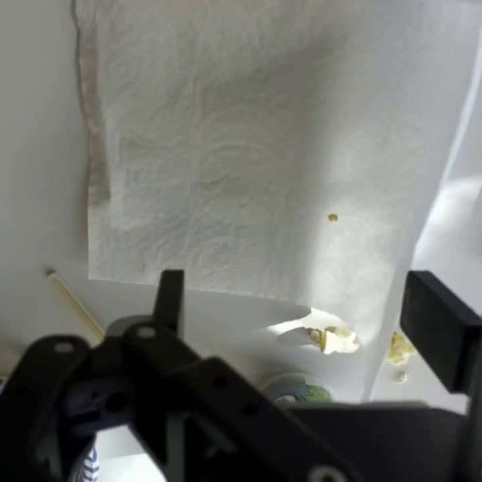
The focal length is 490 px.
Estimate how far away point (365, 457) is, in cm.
8.3
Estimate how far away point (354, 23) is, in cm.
23.2
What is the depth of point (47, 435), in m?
0.086
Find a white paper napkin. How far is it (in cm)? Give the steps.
Location: (225, 154)
Endpoints: (90, 165), (446, 165)
Span in pixels = 446 − 90 = 356 px
True span ≈ 19.9 cm
Depth = focal length × true span / span in pixels = 490 × 19.9 / 356 = 27.4 cm
